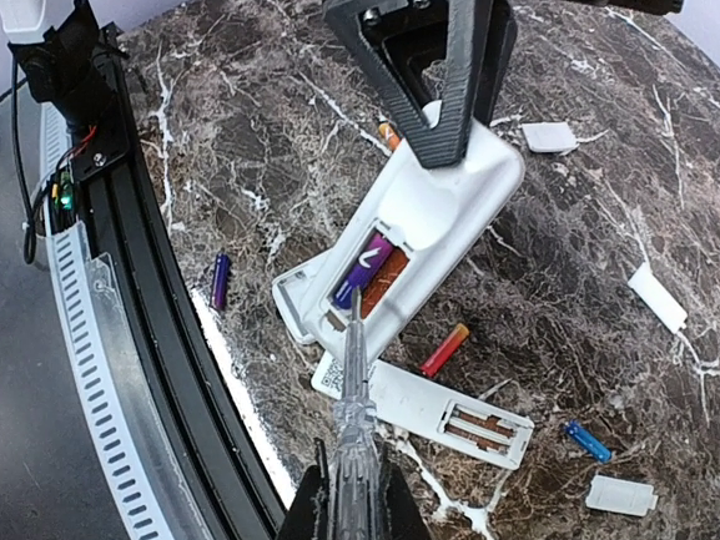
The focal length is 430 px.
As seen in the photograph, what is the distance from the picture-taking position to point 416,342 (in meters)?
0.298

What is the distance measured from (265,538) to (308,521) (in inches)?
9.30

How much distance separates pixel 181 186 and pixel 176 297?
107 millimetres

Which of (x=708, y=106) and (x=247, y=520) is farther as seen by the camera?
(x=708, y=106)

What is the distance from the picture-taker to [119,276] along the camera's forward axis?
33.2 centimetres

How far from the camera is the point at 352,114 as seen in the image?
0.379 metres

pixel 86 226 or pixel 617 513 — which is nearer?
pixel 617 513

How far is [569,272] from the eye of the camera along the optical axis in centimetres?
30.9

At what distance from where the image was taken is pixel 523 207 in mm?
332

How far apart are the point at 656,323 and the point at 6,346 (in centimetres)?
58.3

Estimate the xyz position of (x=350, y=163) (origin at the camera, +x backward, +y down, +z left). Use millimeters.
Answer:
(-358, -90, 8)

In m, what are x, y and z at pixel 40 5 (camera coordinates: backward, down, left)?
(-0.240, -0.222, 0.267)

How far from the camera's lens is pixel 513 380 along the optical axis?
11.13 inches

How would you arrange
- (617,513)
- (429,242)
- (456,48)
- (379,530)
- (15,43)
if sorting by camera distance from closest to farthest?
1. (379,530)
2. (456,48)
3. (429,242)
4. (617,513)
5. (15,43)

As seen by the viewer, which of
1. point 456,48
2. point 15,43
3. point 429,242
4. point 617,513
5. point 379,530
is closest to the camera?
point 379,530

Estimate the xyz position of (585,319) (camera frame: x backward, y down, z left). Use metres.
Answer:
(-0.294, 0.038, -0.172)

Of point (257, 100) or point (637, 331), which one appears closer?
point (637, 331)

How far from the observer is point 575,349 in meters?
0.287

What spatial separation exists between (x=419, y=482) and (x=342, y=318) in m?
0.144

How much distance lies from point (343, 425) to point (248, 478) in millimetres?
209

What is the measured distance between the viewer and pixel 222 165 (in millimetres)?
367

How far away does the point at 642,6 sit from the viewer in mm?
124

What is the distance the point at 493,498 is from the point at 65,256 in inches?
16.43
